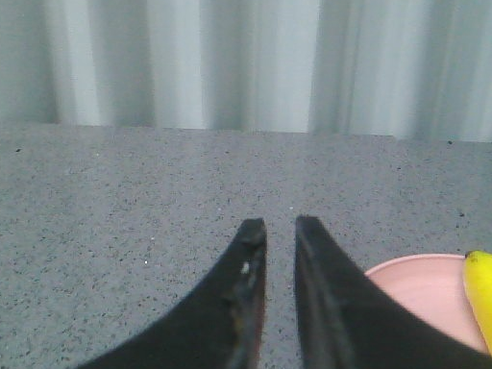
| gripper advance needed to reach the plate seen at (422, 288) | 202 mm |
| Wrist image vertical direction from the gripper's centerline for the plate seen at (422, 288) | down |
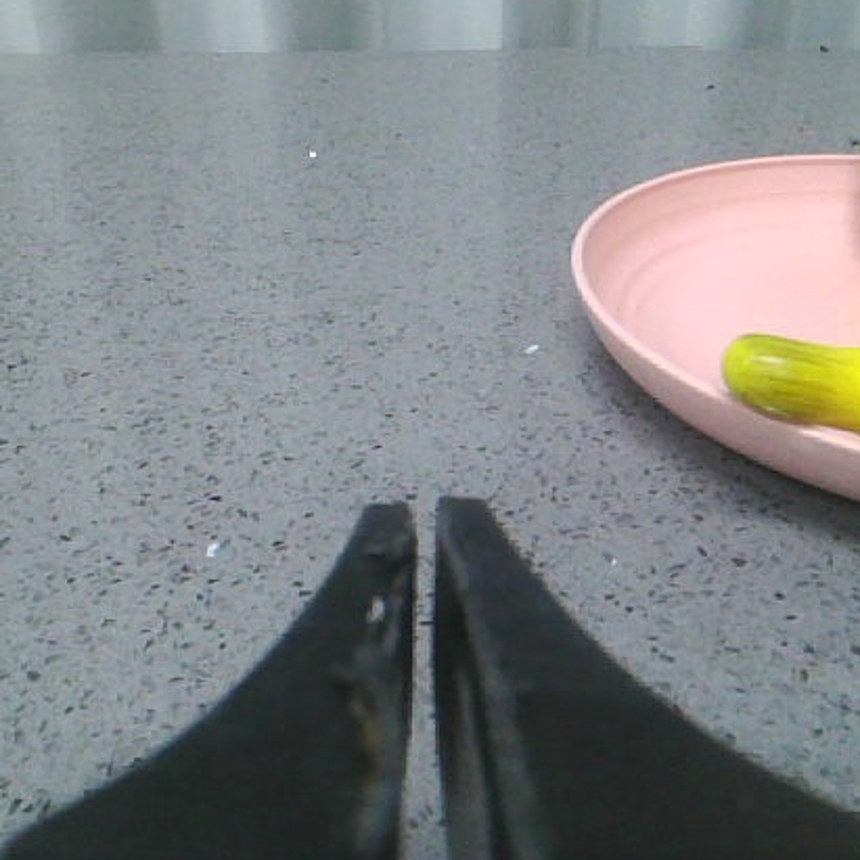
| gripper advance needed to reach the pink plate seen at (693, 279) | 214 mm |
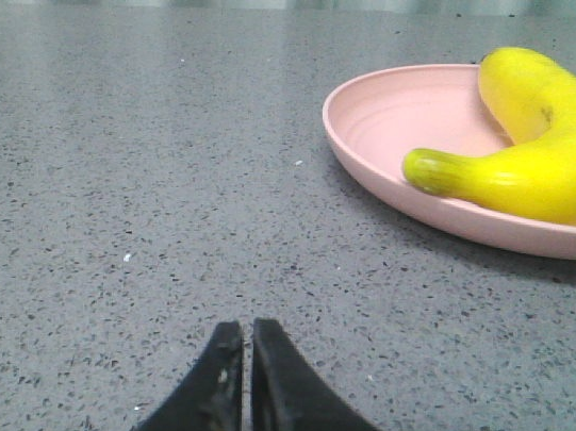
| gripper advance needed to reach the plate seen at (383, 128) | 216 mm |
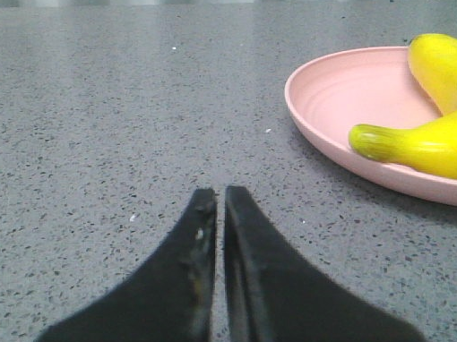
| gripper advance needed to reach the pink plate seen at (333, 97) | 218 mm |
